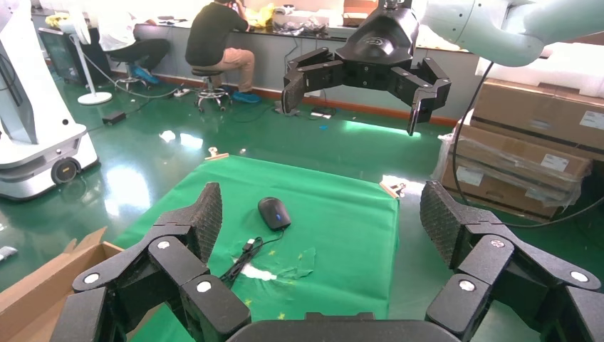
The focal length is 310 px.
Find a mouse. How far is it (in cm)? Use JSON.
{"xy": [273, 211], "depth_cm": 73.3}
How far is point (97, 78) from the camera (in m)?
3.696
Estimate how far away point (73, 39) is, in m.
3.273
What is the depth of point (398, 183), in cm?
218.9
